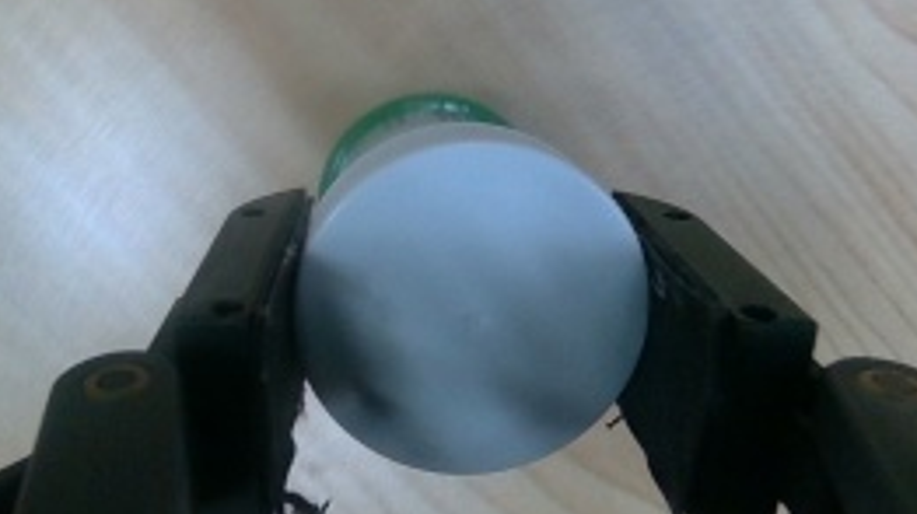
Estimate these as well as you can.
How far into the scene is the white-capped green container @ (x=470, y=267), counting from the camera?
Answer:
3.2 inches
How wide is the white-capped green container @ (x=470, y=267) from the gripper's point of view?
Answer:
1.5 inches
